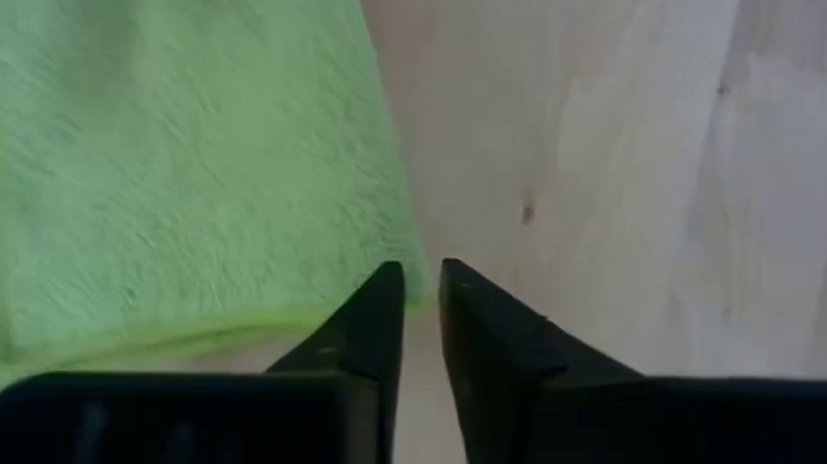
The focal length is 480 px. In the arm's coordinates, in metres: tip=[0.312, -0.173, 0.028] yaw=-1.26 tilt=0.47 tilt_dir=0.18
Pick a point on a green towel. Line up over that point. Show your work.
Green towel: at (155, 183)
Spot straight below the gripper: (404, 283)
Gap right in the picture: about -0.073 m
Gap up in the picture: about 0.029 m
Picture right, in the arm's axes = (cos(yaw), sin(yaw)) = (cos(-1.26), sin(-1.26)) = (0.306, -0.952)
Picture up, in the arm's axes = (-sin(yaw), cos(yaw)) = (0.952, 0.306)
Move = gap right * picture right + gap up * picture up = -0.073 * (0.306, -0.952) + 0.029 * (0.952, 0.306) = (0.005, 0.078) m
Goal = tip + move = (0.312, -0.173) + (0.005, 0.078) = (0.317, -0.095) m
Length of the move = sqrt(0.005^2 + 0.078^2) = 0.078 m
Lined up before moving (within 0.02 m)? 0.078 >= 0.02, so no
